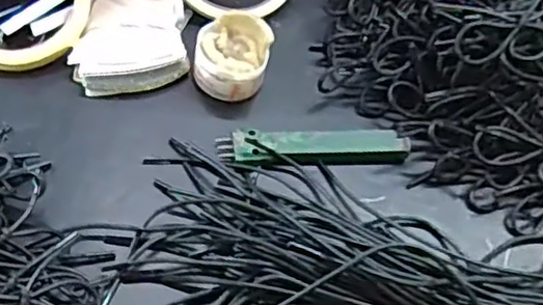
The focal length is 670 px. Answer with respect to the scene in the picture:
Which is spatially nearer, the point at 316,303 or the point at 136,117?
the point at 316,303

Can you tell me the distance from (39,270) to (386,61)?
0.814 ft

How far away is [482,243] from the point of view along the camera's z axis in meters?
0.391

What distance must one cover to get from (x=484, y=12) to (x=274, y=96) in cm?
12.6

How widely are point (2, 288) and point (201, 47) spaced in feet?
0.625

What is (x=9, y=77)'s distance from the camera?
1.317 ft

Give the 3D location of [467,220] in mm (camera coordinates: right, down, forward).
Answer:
(106, 38, 401)

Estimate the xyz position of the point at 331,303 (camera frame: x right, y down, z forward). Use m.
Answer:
(0.028, 0.073, 0.334)

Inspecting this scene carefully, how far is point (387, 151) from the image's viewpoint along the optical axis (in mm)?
411

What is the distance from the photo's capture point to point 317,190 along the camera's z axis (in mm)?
391

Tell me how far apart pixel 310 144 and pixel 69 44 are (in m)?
0.163

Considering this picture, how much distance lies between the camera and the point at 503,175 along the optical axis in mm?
409

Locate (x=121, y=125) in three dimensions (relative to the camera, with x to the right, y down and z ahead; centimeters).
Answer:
(-9.1, -1.7, 40.0)

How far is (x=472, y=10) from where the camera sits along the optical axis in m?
0.415

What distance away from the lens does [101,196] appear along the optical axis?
0.362 meters

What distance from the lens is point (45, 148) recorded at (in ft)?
1.222

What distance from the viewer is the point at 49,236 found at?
1.112ft

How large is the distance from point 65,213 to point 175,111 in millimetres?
101

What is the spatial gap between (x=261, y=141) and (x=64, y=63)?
134 mm
